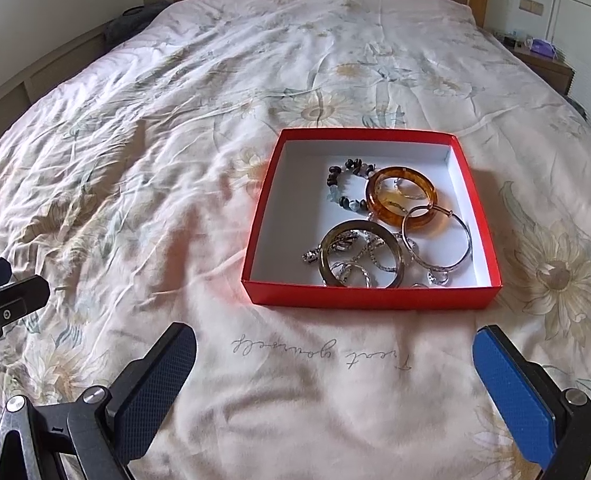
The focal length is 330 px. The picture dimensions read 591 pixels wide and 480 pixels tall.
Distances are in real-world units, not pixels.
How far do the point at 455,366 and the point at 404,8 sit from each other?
142.6cm

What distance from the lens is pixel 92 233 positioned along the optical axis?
1.114 ft

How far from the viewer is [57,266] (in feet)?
0.992

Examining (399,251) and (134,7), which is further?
(134,7)

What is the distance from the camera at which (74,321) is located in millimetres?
268

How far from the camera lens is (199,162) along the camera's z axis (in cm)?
40.8

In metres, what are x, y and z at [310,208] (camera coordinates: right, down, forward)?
(0.015, -0.033, 0.335)

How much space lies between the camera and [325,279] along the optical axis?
10.48 inches

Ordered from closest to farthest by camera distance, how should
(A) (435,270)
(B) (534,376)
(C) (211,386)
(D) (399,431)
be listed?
(B) (534,376), (D) (399,431), (C) (211,386), (A) (435,270)

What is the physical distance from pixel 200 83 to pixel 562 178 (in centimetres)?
62.4

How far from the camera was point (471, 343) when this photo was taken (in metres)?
0.220

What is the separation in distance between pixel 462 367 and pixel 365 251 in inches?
5.29

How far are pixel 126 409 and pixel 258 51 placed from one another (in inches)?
32.30

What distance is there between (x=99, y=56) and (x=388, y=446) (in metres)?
2.286

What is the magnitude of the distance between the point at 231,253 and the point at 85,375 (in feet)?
0.595

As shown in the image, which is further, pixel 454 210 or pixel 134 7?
pixel 134 7

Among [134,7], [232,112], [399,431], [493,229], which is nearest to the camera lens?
[399,431]

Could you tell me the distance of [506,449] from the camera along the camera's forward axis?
0.497 ft

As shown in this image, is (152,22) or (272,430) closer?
(272,430)

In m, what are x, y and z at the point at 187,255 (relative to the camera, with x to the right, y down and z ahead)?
(-0.108, 0.016, 0.314)

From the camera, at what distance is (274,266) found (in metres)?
0.295

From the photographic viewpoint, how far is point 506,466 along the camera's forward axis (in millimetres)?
143

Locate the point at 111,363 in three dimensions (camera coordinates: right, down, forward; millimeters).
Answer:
(-153, 101, 224)
